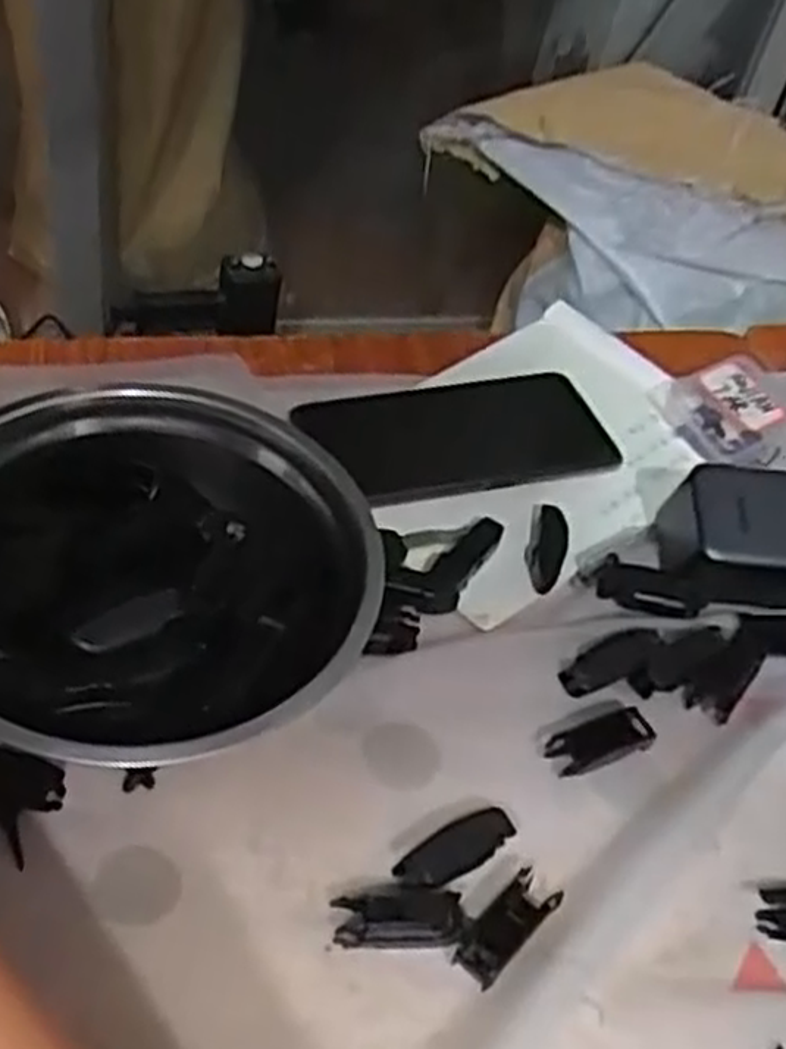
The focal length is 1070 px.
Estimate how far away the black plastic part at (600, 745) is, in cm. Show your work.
Edges: (547, 758), (645, 719)
True span across the view ≈ 4.6 cm
Span in pixels = √((645 - 547)² + (758 - 719)²) = 105 px
Depth = focal length × true span / span in pixels = 1070 × 4.6 / 105 = 46.9 cm
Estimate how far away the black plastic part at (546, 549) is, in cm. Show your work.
Edges: (555, 505), (538, 594)
True span across the view ≈ 4.5 cm
Span in pixels = √((555 - 538)² + (594 - 505)²) = 91 px
Depth = focal length × true span / span in pixels = 1070 × 4.5 / 91 = 52.9 cm
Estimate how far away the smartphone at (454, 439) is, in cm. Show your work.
Edges: (289, 414), (619, 462)
True span across the view ≈ 18.2 cm
Span in pixels = √((619 - 289)² + (462 - 414)²) = 333 px
Depth = focal length × true span / span in pixels = 1070 × 18.2 / 333 = 58.5 cm
